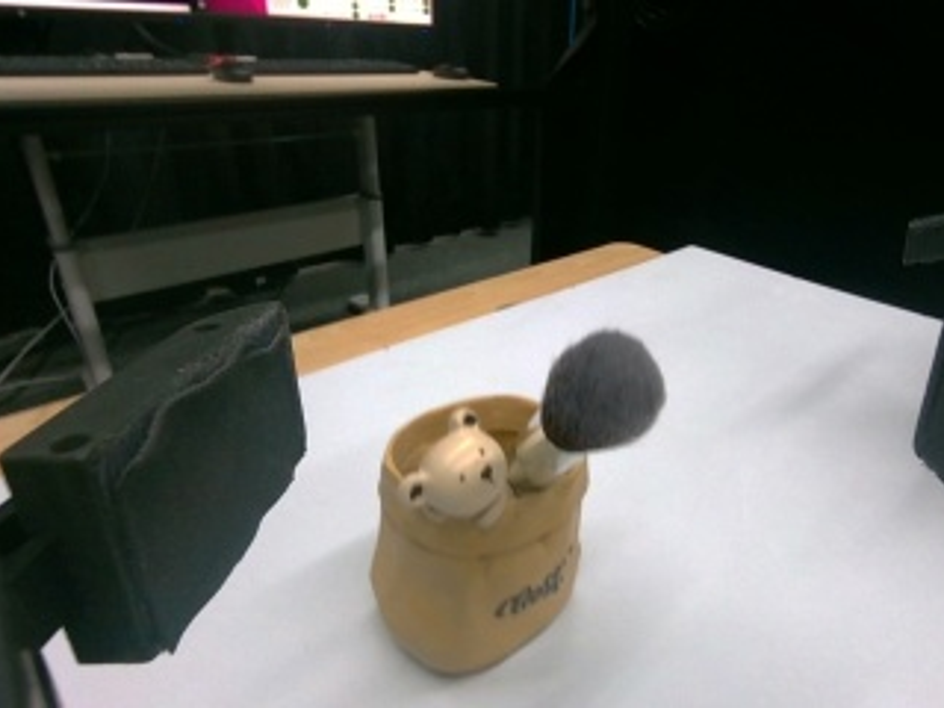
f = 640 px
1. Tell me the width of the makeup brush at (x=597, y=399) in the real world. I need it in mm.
24 mm.
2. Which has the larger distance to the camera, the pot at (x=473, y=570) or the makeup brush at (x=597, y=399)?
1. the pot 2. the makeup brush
1.
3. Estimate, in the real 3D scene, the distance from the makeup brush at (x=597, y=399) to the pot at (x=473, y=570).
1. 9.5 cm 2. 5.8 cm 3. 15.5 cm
1.
